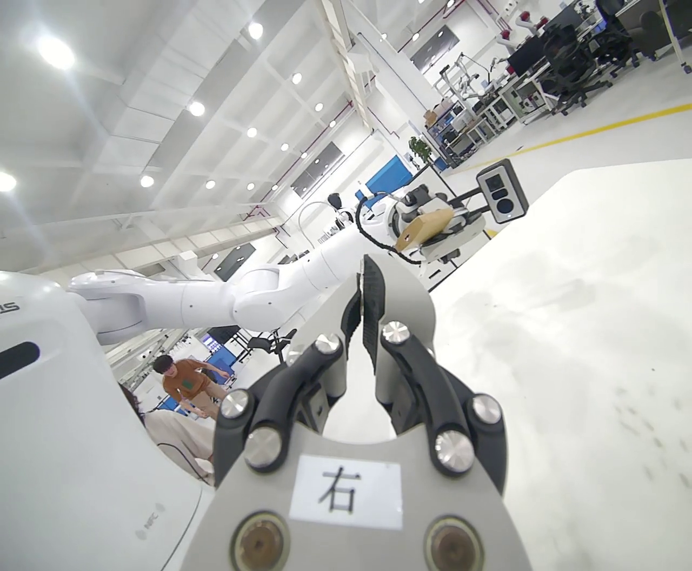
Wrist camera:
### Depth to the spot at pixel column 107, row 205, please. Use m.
I'd say 3.401 meters.

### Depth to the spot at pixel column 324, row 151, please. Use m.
I'd say 5.811 meters.

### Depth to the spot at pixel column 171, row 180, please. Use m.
I'd say 3.920 meters.

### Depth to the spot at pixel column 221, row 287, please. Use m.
I'd say 0.470 meters.

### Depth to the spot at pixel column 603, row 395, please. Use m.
I'd say 0.210 meters.

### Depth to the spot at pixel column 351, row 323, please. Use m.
I'd say 0.107 meters.

